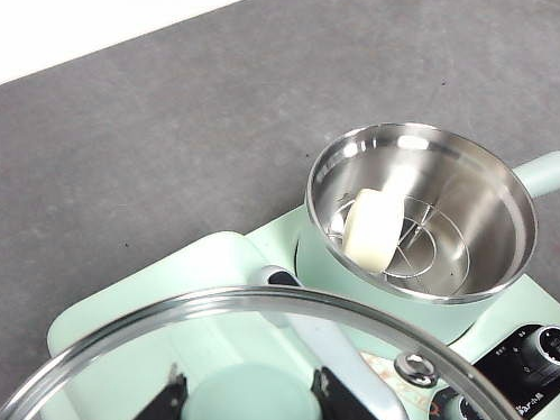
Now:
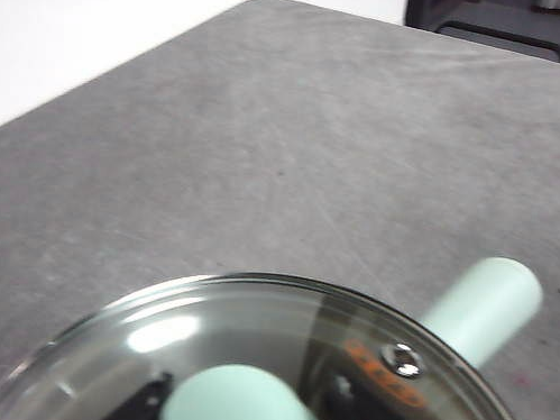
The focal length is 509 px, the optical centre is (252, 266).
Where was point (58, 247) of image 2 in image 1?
[287, 95]
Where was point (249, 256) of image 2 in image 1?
hidden
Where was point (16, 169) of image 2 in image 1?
[261, 33]
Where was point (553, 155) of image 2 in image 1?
out of view
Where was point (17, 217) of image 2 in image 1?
[262, 68]
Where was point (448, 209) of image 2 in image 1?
[555, 139]
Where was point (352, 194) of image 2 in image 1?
[491, 112]
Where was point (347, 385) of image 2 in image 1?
on the gripper
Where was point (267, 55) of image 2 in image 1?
out of view
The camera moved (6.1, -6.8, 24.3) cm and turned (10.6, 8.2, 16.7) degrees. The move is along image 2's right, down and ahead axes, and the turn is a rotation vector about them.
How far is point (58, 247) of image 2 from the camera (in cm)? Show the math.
Same point in image 1: (287, 95)
Lens distortion: small
Corrected for the turn = (287, 95) rotated by (-10.6, -8.2, -16.7) degrees = (179, 201)
Shift in x = 179 - 58 = 121 px
Pixels from centre = 179 - 252 = -73 px
Depth = (focal length * move right - pixels from centre * move ahead) / shift = (509 * 6.1 - (-73) * 24.3) / 121 = (3104.9 - (-1773.9)) / 121 = 4878.8 / 121 = 40.3 cm
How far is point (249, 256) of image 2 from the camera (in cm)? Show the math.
Same point in image 1: hidden, so can't triangulate
Depth by eye ~ 39.7 cm
